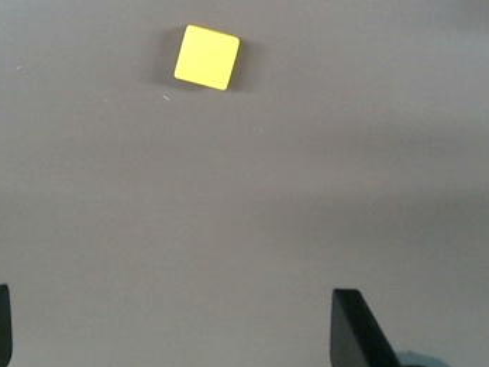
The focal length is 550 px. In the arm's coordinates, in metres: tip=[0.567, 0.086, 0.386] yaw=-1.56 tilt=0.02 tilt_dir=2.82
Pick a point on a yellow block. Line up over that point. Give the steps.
Yellow block: pixel (206, 58)
Going straight down, the gripper lands at: (200, 110)
Error right in the picture ≈ 0.008 m
Error up in the picture ≈ 0.055 m
Picture right, in the arm's axes = (cos(yaw), sin(yaw)) = (cos(-1.56), sin(-1.56)) = (0.011, -1.000)
Picture up, in the arm's axes = (-sin(yaw), cos(yaw)) = (1.000, 0.011)
Move = error right × picture right + error up × picture up = 0.008 × (0.011, -1.000) + 0.055 × (1.000, 0.011) = (0.055, -0.007) m
New position = tip + move = (0.567, 0.086) + (0.055, -0.007) = (0.622, 0.079) m
Distance to move = √(0.055² + (-0.007)²) = 0.055 m
Lined up to begin with (within 0.02 m)? 0.055 ≥ 0.02, so no
